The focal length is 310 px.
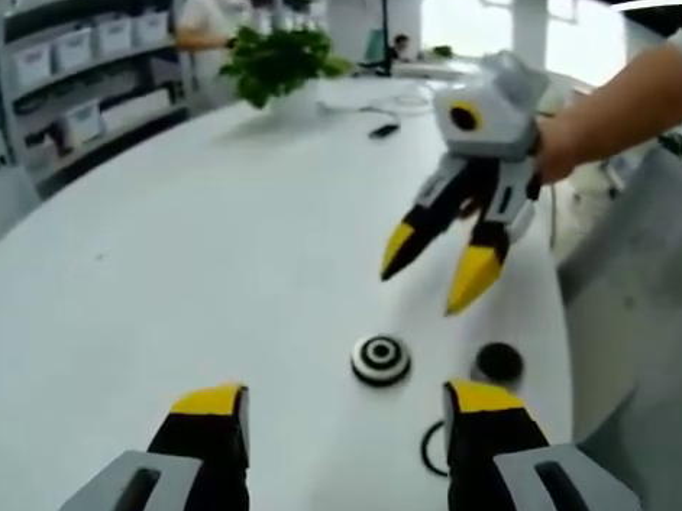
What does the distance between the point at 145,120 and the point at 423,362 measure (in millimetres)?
2492

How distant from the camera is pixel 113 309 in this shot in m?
0.28

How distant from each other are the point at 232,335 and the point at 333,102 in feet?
3.37

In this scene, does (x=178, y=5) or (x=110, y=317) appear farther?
(x=178, y=5)

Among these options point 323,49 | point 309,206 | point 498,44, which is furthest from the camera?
point 498,44

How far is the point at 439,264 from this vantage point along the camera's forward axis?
1.040 feet

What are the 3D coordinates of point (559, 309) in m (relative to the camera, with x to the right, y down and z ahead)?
(0.220, 0.056, 0.251)

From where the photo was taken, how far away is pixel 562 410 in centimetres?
17.2

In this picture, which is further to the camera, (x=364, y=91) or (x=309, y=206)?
(x=364, y=91)

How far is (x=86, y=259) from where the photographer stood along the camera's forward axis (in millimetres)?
354

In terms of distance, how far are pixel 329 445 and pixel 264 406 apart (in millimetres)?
57

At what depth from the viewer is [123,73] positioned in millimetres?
1784

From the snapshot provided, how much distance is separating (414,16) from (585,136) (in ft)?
17.25

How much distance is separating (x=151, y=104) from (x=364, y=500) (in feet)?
9.03

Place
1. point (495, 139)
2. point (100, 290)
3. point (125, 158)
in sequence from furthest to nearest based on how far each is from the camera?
point (125, 158) → point (100, 290) → point (495, 139)

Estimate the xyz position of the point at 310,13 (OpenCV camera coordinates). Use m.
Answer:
(-0.425, -3.339, 3.287)

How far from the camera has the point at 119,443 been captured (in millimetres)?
162

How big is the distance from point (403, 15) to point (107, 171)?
5.13 metres

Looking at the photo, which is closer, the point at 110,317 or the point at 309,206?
the point at 110,317

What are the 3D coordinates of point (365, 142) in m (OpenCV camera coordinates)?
(0.054, -0.246, 0.638)

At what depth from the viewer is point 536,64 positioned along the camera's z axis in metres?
3.49

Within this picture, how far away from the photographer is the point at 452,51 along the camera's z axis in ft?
10.94

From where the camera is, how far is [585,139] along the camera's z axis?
0.22 metres
